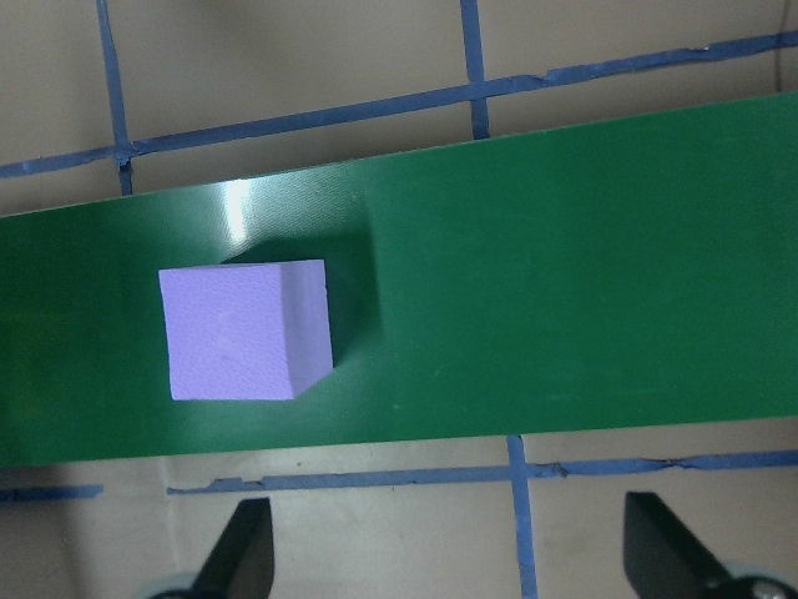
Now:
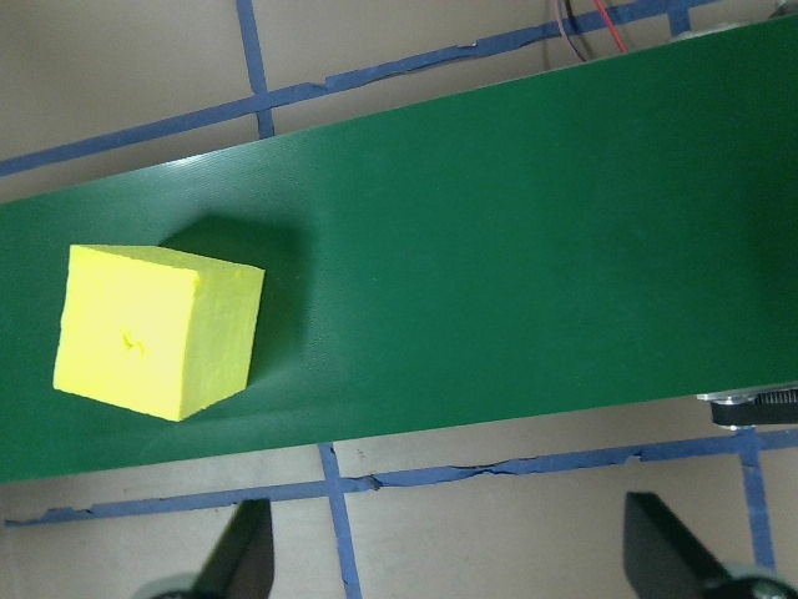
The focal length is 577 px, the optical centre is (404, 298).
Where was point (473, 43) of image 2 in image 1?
[705, 46]
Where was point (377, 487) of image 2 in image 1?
[563, 474]
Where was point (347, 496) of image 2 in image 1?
[531, 481]
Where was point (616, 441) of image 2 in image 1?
out of view
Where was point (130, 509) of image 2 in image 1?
[303, 483]
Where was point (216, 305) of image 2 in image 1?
moved
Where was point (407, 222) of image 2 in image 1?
[673, 224]
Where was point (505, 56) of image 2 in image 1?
[736, 63]
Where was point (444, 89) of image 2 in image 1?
[670, 90]
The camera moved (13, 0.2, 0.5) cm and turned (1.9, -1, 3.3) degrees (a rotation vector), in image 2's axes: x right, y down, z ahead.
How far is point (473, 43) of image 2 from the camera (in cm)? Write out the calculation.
In image 1: (705, 46)
Lens distortion: small
Without the rotation = (705, 46) rotated by (-1.9, 1, -3.3) degrees = (699, 49)
Disparity in x = 699 − 473 = 226 px
Pixels from centre = 699 − 404 = 295 px
Depth = (focal length × move right − pixels from centre × move ahead) ÷ disparity = (577 × 13 − 295 × 0.5) ÷ 226 = (7501 − 147.5) ÷ 226 = 7353.5 ÷ 226 = 32.5 cm
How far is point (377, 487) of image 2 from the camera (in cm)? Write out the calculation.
In image 1: (563, 474)
Lens distortion: small
Without the rotation = (563, 474) rotated by (-1.9, 1, -3.3) degrees = (586, 486)
Disparity in x = 586 − 377 = 209 px
Pixels from centre = 586 − 404 = 182 px
Depth = (focal length × move right − pixels from centre × move ahead) ÷ disparity = (577 × 13 − 182 × 0.5) ÷ 209 = (7501 − 91) ÷ 209 = 7410 ÷ 209 = 35.5 cm
